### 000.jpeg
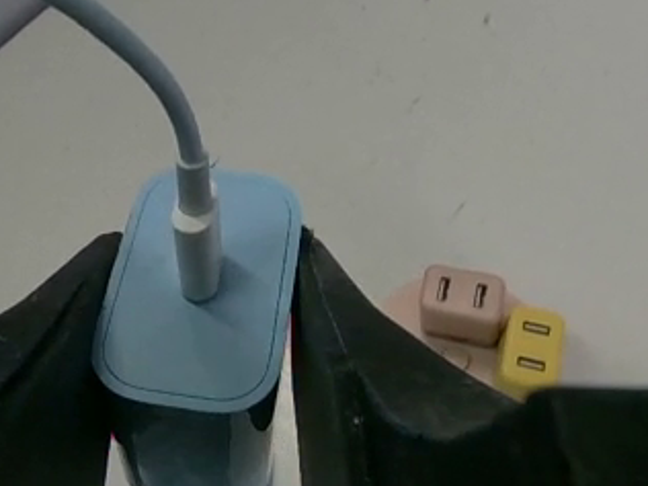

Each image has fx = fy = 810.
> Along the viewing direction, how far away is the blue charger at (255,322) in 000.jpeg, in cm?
I'd estimate 11.9 cm.
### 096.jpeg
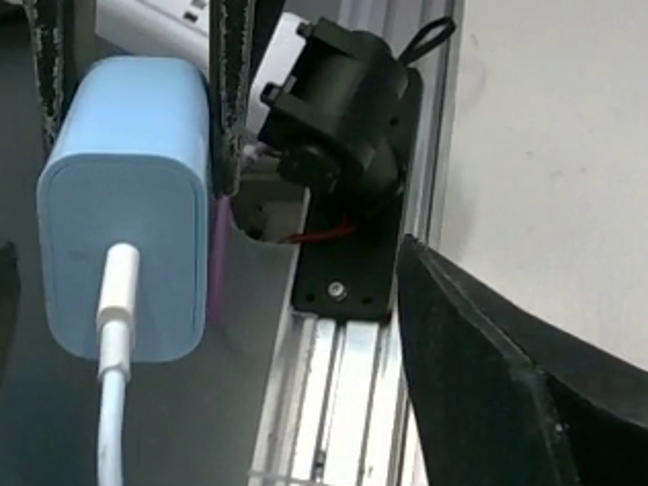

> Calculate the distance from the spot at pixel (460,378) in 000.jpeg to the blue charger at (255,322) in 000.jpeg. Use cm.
approx 4.0 cm
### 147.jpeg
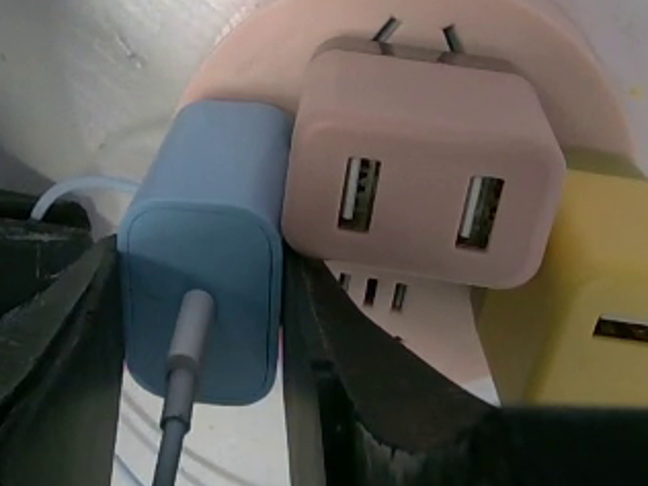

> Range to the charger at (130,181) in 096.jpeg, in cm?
The depth is 12.4 cm.
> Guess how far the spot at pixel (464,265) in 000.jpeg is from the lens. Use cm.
The depth is 50.5 cm.
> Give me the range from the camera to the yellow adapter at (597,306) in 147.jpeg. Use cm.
The yellow adapter at (597,306) in 147.jpeg sits about 13.3 cm away.
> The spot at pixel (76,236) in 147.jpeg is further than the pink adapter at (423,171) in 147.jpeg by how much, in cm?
Estimated 7.8 cm.
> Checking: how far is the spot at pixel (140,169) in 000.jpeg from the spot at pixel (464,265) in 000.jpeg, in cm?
I get 22.8 cm.
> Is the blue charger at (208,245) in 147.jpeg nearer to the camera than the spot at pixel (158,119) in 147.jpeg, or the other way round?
That's the blue charger at (208,245) in 147.jpeg.
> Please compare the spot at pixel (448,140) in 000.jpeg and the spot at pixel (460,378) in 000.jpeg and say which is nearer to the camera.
The nearer one is the spot at pixel (460,378) in 000.jpeg.
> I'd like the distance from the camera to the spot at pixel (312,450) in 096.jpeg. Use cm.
Its depth is about 52.3 cm.
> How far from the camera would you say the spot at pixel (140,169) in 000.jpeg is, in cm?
55.6 cm.
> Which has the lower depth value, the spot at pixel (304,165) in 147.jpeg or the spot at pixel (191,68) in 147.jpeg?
The spot at pixel (304,165) in 147.jpeg, it seems.
